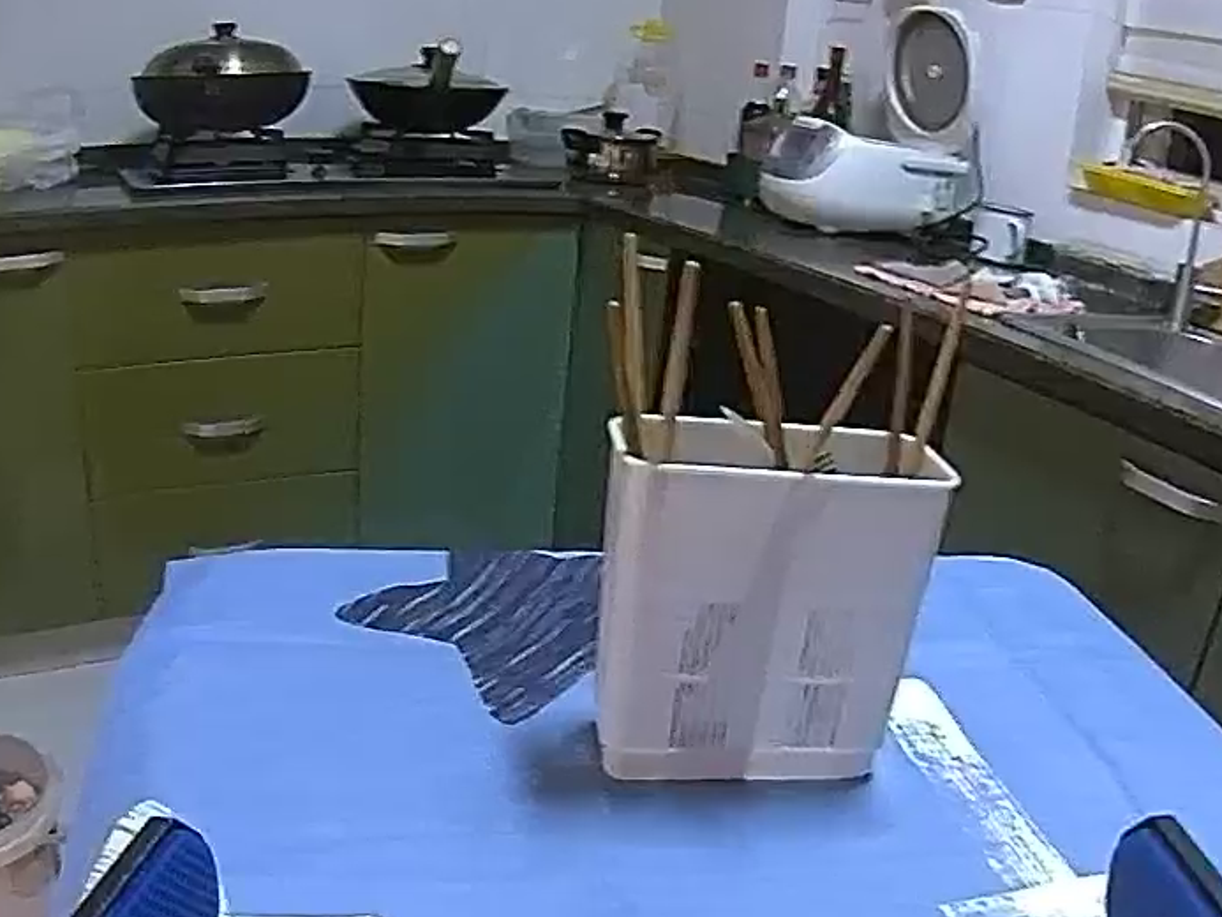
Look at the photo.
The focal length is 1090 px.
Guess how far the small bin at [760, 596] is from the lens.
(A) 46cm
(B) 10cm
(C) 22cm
A
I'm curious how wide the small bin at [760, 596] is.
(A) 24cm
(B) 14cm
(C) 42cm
B
